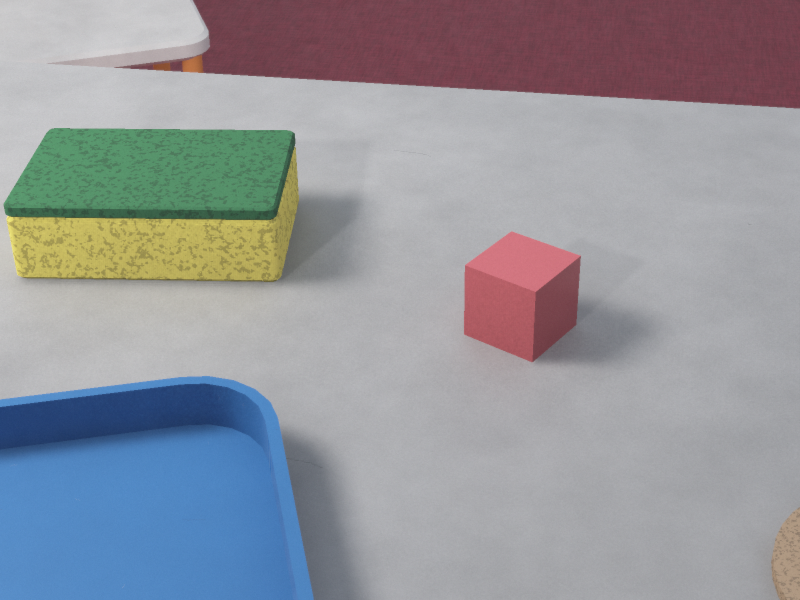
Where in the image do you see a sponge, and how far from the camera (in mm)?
(155, 205), 569 mm

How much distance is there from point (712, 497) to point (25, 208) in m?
0.301

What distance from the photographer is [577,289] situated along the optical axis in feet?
1.790

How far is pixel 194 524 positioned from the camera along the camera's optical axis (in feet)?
1.491

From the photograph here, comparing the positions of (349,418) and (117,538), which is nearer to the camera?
(117,538)

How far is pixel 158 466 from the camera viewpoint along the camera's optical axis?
480 millimetres

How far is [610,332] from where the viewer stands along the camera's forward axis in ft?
1.807

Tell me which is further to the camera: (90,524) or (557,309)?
(557,309)

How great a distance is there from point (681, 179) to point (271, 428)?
0.923ft

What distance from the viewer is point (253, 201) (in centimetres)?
57.0

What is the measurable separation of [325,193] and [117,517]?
238 mm

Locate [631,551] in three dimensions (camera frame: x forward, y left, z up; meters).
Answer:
(0.445, -0.075, -0.082)

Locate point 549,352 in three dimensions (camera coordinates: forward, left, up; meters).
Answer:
(0.540, -0.059, -0.021)

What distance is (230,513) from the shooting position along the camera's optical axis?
45.9cm

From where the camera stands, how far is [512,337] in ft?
1.754

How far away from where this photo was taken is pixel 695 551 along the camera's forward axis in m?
0.445
